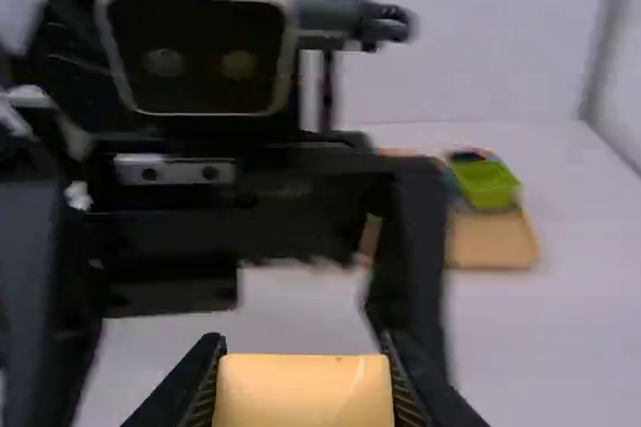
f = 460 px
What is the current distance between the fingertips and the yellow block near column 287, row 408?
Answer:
Close to 1.9 centimeters.
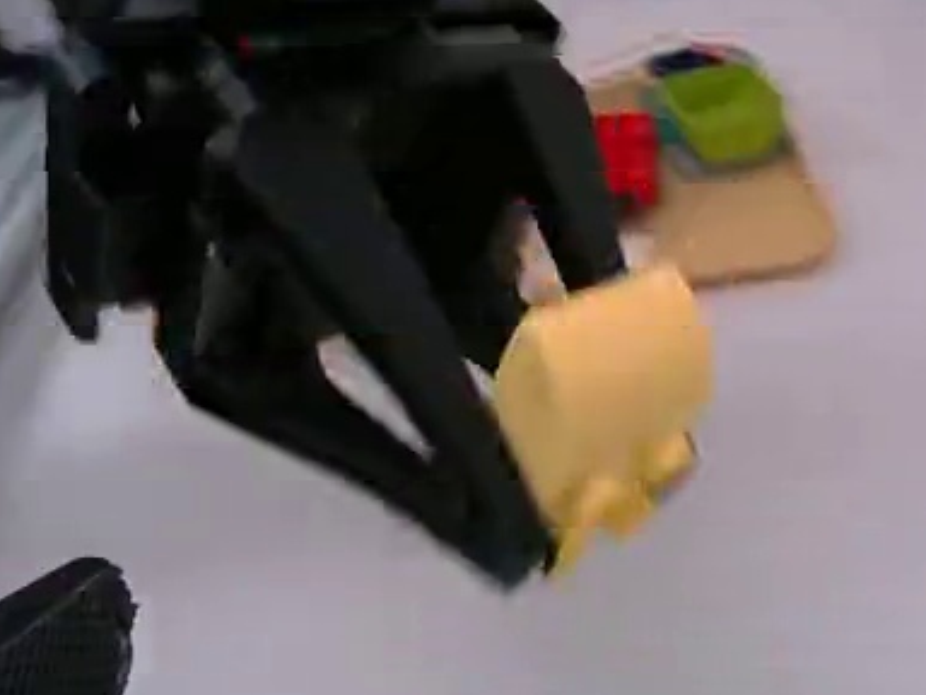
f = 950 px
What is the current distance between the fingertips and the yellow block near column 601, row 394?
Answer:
Close to 4.7 centimeters.
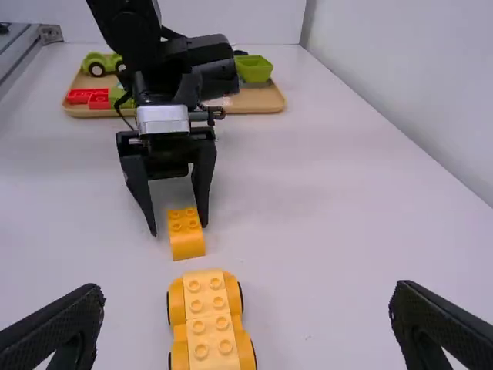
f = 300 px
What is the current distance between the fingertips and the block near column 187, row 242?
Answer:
Close to 20.2 centimeters.
